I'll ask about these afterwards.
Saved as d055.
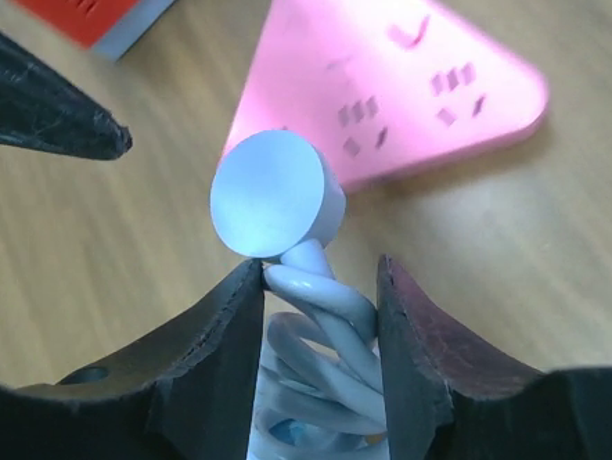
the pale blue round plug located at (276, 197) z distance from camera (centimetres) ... 14.8
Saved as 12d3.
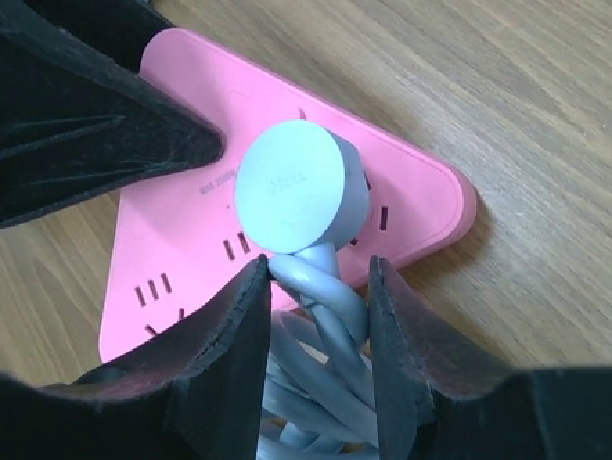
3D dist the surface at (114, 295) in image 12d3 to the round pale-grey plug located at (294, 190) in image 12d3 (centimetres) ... 10.4
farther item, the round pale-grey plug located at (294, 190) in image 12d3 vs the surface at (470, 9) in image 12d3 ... surface at (470, 9) in image 12d3
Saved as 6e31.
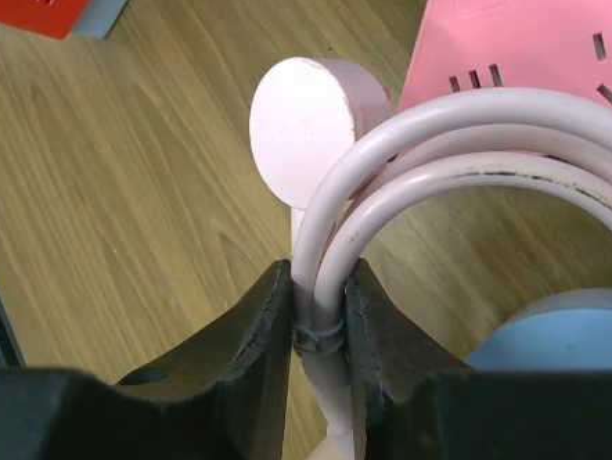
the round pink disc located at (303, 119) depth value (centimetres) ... 12.6
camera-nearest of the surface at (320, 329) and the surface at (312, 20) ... surface at (320, 329)
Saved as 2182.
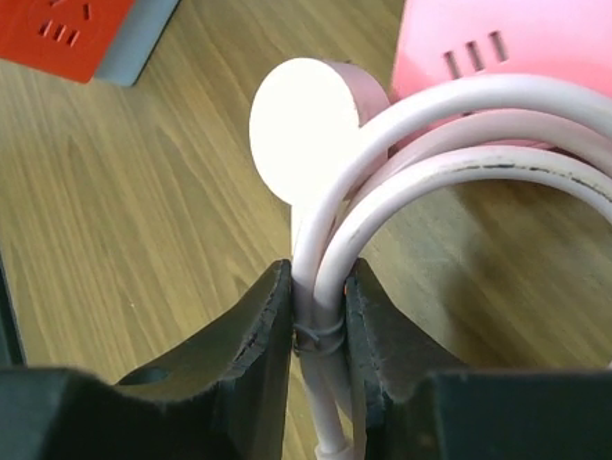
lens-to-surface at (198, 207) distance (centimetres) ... 26.1
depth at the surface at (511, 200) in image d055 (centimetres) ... 23.4
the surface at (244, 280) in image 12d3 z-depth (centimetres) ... 12.7
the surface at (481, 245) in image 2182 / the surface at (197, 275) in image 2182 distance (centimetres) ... 13.8
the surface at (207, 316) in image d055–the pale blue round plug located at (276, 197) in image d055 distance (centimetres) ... 5.1
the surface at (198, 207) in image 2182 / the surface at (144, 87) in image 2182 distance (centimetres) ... 8.4
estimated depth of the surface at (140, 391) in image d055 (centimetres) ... 6.4
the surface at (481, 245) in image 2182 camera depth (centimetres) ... 17.2
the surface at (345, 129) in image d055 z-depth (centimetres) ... 23.4
